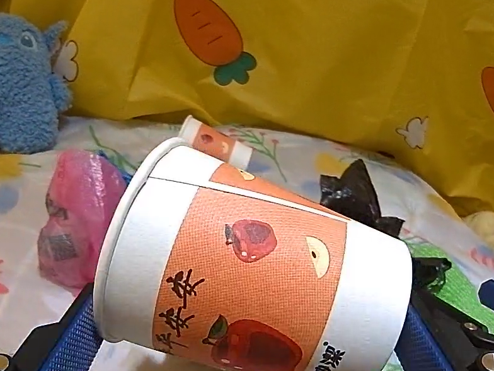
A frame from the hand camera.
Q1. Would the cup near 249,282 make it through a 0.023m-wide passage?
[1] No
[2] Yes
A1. [1]

